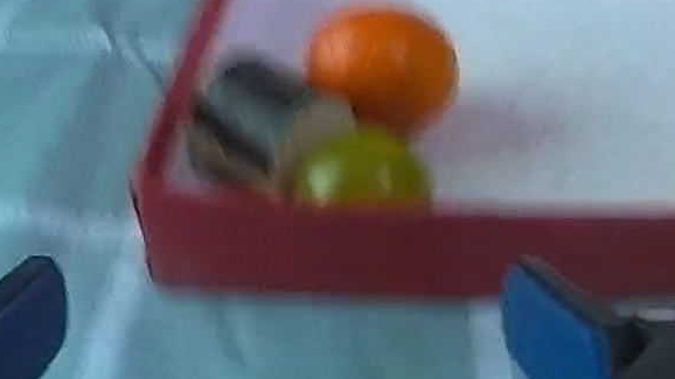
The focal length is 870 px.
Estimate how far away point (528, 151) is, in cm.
25.1
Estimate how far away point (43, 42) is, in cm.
32.5
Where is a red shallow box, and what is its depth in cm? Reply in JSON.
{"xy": [672, 82], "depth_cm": 27.9}
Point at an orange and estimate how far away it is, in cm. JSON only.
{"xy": [385, 61], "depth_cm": 23.8}
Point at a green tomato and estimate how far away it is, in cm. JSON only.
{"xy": [367, 166], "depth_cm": 20.2}
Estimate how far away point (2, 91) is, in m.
0.29
